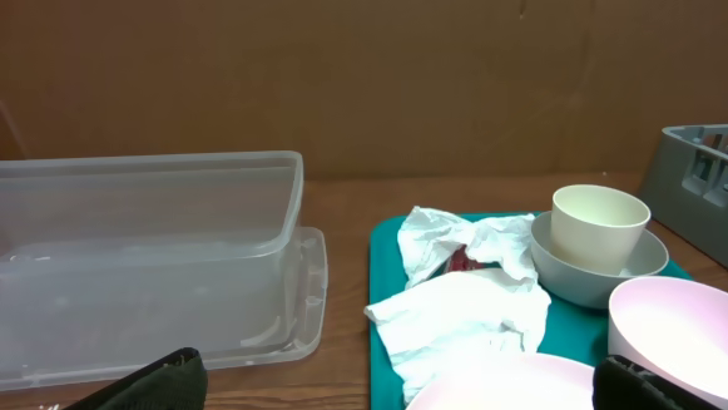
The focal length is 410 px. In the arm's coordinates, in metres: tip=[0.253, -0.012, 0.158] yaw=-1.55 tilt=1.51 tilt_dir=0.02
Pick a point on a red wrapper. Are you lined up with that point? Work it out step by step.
Red wrapper: at (462, 261)
Where the gripper would land, going straight down: below the picture
Error right in the picture ~ 0.062 m
Error up in the picture ~ 0.259 m
Picture right, in the arm's axes = (cos(yaw), sin(yaw)) = (cos(-1.55), sin(-1.55)) = (0.021, -1.000)
Picture up, in the arm's axes = (-sin(yaw), cos(yaw)) = (1.000, 0.021)
Move = error right * picture right + error up * picture up = 0.062 * (0.021, -1.000) + 0.259 * (1.000, 0.021) = (0.260, -0.057) m
Goal = tip + move = (0.253, -0.012) + (0.260, -0.057) = (0.513, -0.069) m
Distance to move = sqrt(0.260**2 + (-0.057)**2) = 0.266 m
Lined up (within 0.02 m)? 0.266 >= 0.02, so no
